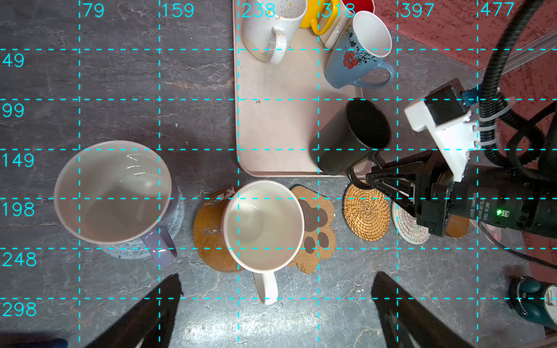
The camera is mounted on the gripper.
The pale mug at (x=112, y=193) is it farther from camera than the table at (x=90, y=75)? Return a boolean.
False

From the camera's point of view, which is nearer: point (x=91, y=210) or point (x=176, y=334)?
Point (x=91, y=210).

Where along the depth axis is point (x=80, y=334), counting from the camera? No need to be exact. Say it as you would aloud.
Twenty-one centimetres.

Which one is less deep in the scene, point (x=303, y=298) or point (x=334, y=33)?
Point (x=303, y=298).

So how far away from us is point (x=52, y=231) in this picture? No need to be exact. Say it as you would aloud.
Twenty-two centimetres.

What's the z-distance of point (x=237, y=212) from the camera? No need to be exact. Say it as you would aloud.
Twenty-eight centimetres.

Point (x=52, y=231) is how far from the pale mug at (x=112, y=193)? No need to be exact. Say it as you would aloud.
Seven centimetres.

